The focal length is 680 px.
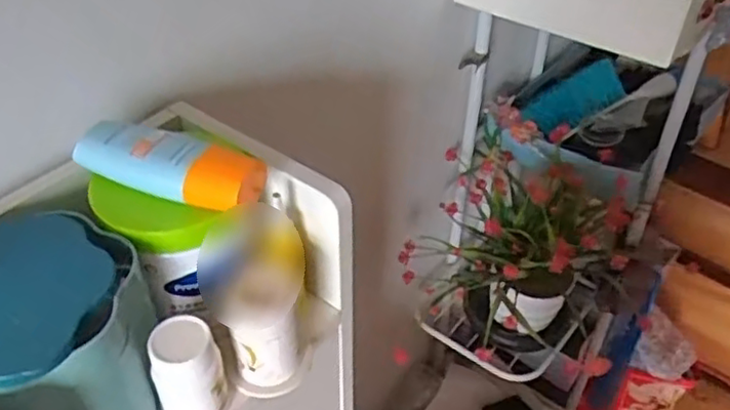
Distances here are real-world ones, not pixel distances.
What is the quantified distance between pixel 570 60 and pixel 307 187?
678 millimetres

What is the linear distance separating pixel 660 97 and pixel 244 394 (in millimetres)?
804

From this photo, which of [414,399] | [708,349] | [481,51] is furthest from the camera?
[708,349]

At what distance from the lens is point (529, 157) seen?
864 mm

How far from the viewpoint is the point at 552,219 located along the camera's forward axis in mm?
769

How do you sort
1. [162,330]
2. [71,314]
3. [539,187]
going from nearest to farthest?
[71,314] → [162,330] → [539,187]

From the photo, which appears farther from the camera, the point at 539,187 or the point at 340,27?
the point at 539,187

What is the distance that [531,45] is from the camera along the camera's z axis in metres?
0.928

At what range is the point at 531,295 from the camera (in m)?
0.829

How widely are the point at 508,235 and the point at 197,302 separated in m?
0.469

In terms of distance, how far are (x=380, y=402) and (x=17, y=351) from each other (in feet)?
2.946

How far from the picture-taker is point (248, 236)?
0.377m

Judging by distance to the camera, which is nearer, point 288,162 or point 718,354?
point 288,162

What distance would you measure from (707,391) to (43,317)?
67.25 inches

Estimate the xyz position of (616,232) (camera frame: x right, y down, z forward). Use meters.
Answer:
(0.317, 0.034, 0.851)

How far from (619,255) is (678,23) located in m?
0.336

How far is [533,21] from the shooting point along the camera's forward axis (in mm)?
662

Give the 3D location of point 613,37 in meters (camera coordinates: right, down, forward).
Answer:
(0.227, -0.153, 0.617)

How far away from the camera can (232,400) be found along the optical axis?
1.292 feet

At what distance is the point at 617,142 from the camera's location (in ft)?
2.778

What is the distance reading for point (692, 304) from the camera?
147.3cm

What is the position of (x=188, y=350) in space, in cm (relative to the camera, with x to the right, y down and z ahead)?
(-9.0, 7.4, 34.3)

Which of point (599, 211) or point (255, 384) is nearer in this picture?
point (255, 384)
